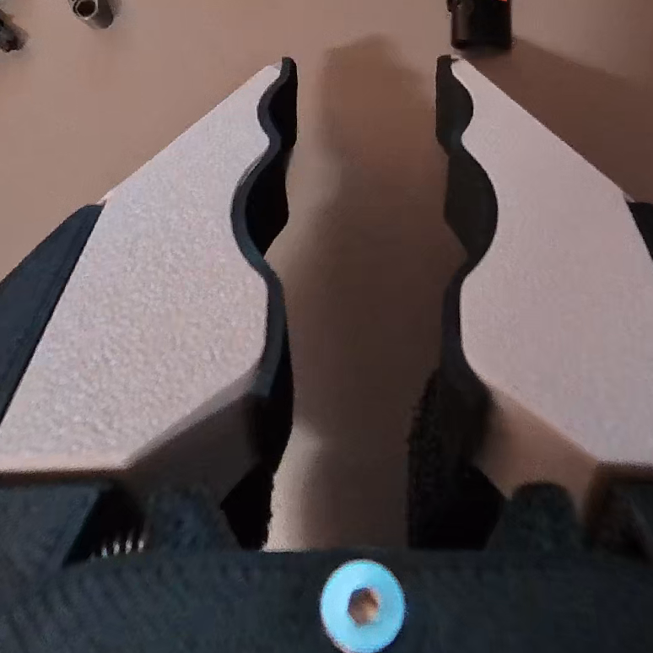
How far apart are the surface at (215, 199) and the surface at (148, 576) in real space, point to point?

5.0 cm

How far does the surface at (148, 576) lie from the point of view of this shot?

5.9 cm

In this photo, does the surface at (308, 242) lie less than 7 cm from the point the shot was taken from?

no

